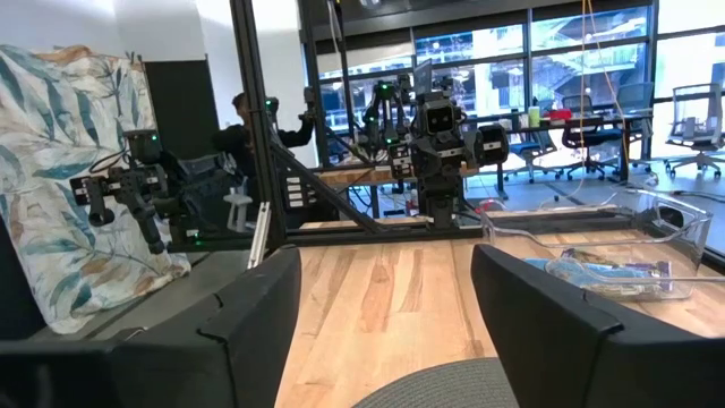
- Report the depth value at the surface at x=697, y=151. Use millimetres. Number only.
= 3956
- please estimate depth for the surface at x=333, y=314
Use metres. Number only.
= 0.516
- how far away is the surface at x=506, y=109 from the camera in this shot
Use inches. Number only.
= 178.6
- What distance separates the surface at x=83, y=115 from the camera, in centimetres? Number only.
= 248.7
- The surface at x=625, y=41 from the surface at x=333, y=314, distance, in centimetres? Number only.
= 527.1
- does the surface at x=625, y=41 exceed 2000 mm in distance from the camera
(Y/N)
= Y.
